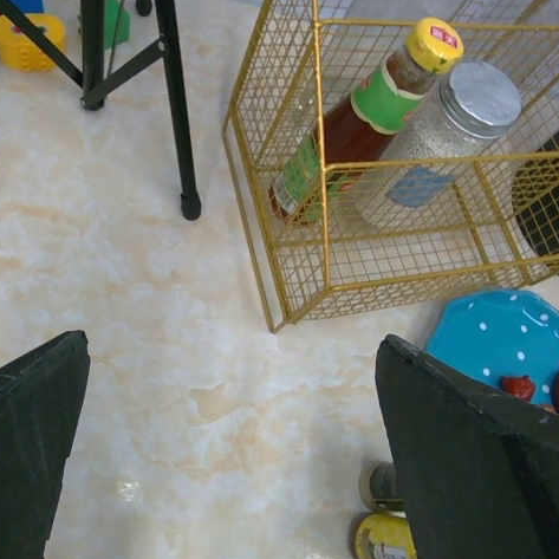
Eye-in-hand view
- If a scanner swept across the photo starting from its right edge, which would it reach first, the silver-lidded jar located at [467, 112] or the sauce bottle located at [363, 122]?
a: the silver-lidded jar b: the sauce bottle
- a: the silver-lidded jar
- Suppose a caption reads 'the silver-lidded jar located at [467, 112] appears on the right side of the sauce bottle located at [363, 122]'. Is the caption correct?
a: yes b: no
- a: yes
